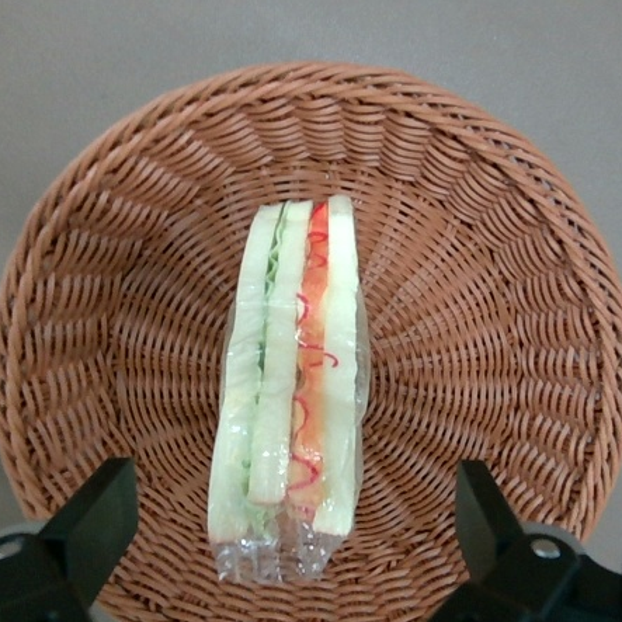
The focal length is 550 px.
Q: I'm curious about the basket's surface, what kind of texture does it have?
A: It has a woven wicker texture, with thin brown strands laced over and under each other.
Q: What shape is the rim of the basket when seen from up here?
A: Round, like a circle
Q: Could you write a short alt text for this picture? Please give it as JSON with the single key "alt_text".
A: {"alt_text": "A plastic-wrapped sandwich lying in a round brown wicker basket, with two dark gripper fingers at the lower edge."}
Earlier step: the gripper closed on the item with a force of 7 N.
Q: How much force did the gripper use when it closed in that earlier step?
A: 7 N
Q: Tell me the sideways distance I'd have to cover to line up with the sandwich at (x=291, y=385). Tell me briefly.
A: I'd say 6 millimeters to the left.
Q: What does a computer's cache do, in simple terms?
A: A cache keeps recently or often used data close at hand so the computer can get to it faster.
